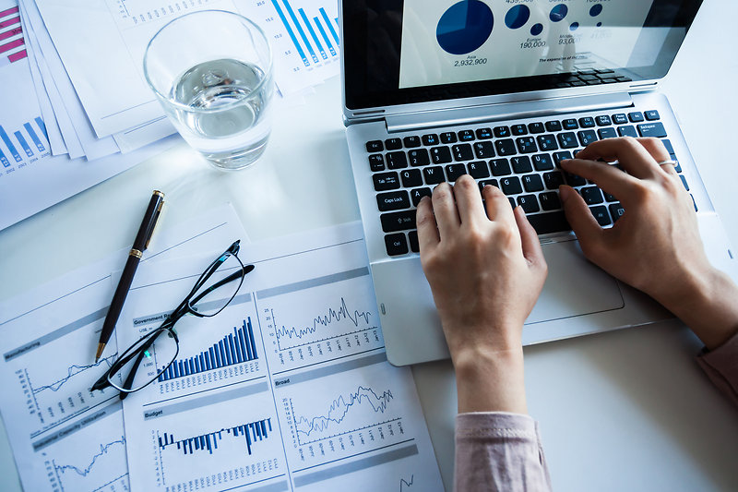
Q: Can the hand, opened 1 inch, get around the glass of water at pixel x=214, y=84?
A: nope
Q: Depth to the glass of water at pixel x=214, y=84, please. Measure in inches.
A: around 19.1 inches
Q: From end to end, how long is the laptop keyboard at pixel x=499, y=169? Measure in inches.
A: around 9.0 inches
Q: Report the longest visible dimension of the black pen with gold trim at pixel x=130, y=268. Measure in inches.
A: around 5.1 inches
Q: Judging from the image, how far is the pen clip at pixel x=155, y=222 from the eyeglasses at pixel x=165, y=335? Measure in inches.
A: around 3.3 inches
